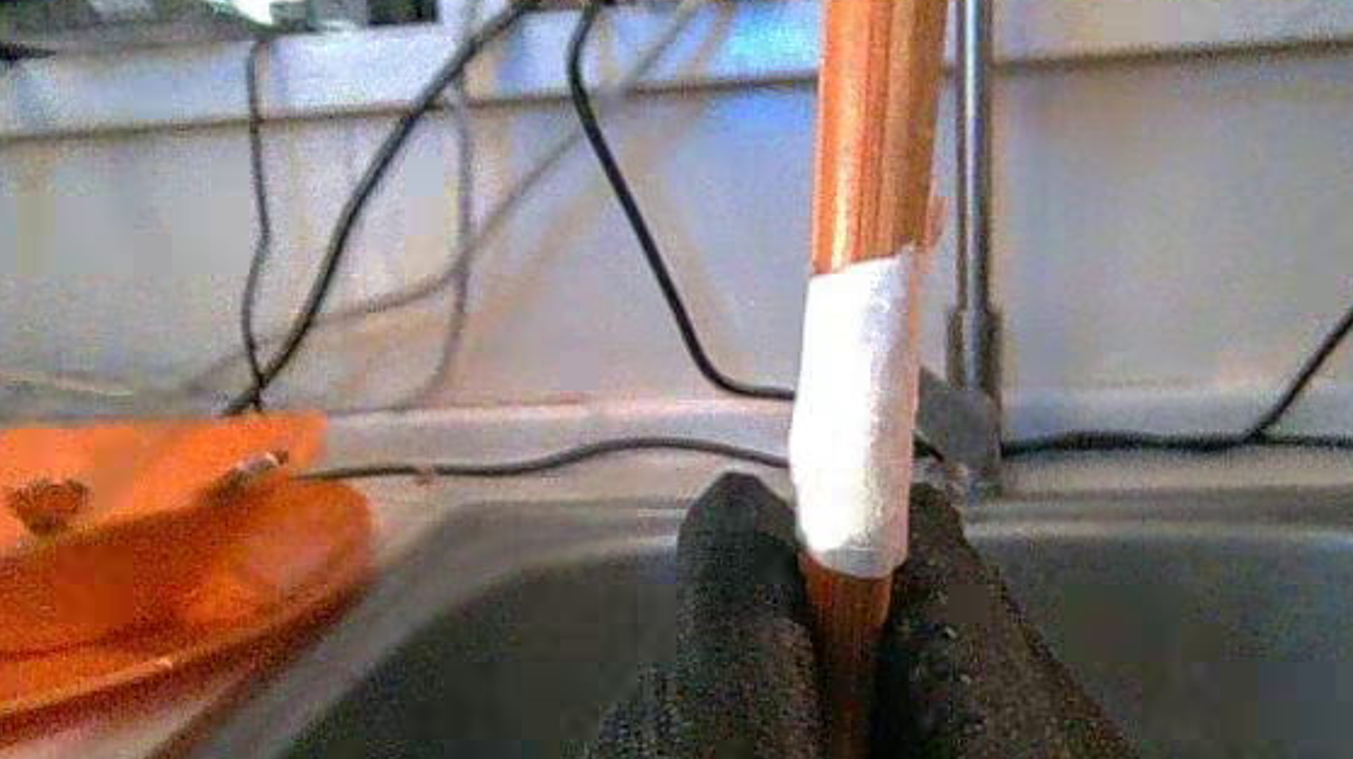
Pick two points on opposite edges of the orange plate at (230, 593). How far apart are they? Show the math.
Physical size ≈ 15.5 cm
Endpoints: (29, 711), (369, 513)
Size in the image = √((369 − 29)² + (711 − 513)²) = 393 px
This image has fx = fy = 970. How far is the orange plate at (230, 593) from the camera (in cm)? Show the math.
Depth = focal length × physical size ÷ size in the image = 970 × 15.5 ÷ 393 = 38.3 cm
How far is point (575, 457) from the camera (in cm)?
53.1
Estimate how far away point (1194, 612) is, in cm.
42.0
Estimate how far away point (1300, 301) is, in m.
0.48
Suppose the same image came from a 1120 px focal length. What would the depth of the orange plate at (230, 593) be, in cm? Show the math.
Depth = focal length × physical size ÷ size in the image = 1120 × 15.5 ÷ 393 = 44.2 cm
